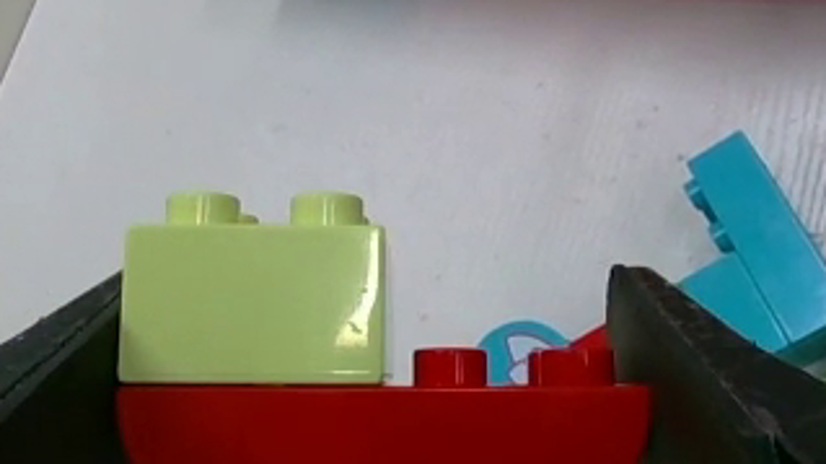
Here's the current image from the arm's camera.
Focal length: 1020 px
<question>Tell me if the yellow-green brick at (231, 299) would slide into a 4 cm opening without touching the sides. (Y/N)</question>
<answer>Y</answer>
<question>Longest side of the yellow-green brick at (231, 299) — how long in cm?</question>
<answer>3.1 cm</answer>
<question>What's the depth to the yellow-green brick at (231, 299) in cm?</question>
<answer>12.1 cm</answer>
